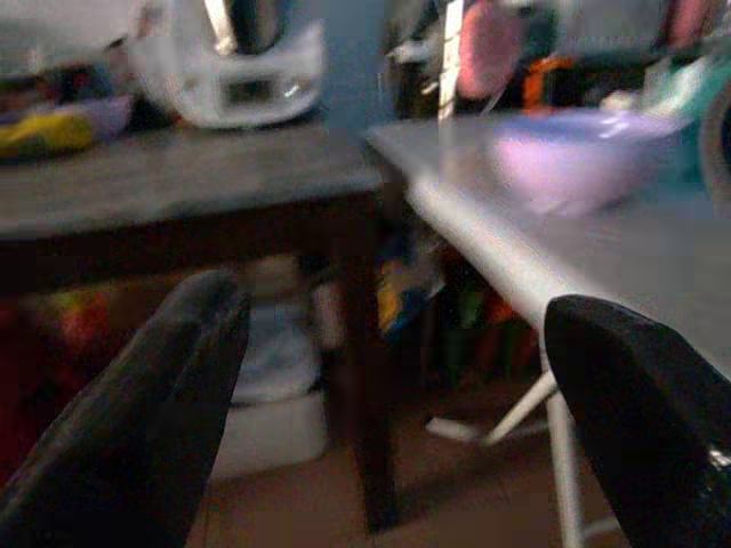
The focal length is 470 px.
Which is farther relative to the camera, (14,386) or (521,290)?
(14,386)

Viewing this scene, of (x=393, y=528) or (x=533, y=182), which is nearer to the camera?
(x=533, y=182)

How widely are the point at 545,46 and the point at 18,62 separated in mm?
1052

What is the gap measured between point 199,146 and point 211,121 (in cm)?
7.3

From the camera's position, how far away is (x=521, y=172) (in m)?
0.33

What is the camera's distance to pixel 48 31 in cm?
93.5

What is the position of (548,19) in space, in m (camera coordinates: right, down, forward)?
(0.321, -0.457, 0.821)

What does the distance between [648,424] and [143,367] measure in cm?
7.4

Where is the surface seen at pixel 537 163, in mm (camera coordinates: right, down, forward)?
(116, -76, 318)

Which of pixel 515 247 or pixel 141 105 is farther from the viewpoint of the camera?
pixel 141 105

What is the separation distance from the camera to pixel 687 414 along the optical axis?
61 millimetres

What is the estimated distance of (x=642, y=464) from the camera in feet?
0.23

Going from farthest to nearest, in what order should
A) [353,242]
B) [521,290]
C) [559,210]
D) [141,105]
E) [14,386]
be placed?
1. [141,105]
2. [14,386]
3. [353,242]
4. [559,210]
5. [521,290]

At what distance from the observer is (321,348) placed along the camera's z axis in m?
1.02

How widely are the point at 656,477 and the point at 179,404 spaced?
69 millimetres

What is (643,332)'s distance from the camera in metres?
0.08

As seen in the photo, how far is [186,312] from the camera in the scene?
0.08 meters

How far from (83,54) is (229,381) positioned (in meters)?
1.15

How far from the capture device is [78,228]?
476mm

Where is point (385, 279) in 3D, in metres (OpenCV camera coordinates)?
(0.031, 0.009, 0.904)

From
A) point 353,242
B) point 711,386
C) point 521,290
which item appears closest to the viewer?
point 711,386

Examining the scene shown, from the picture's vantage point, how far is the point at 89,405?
60 mm

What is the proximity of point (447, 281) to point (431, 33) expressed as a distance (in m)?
0.49
